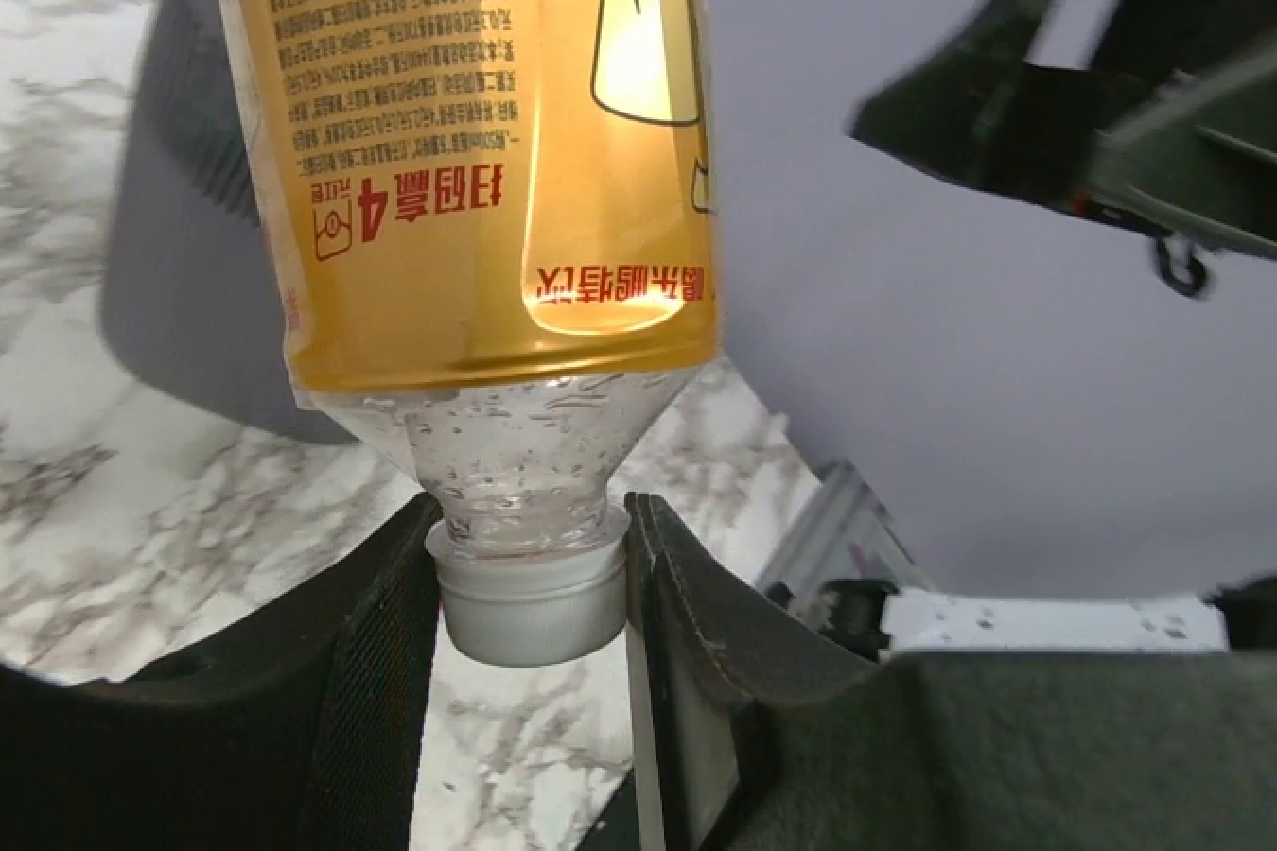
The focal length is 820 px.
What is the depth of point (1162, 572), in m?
0.774
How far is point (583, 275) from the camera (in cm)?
9.7
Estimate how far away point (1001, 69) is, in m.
0.304
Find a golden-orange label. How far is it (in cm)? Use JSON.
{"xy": [479, 74], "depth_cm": 9.1}
